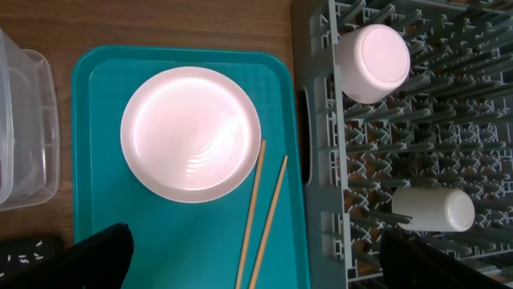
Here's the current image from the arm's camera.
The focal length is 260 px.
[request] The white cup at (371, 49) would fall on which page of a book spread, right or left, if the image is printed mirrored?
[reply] left
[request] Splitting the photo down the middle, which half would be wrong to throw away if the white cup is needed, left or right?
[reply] right
